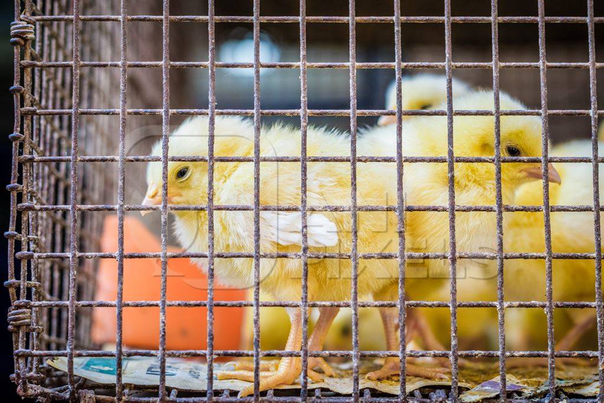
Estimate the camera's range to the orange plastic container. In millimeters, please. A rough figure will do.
approximately 320 mm
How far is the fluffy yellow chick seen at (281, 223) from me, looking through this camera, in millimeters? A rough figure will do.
approximately 238 mm
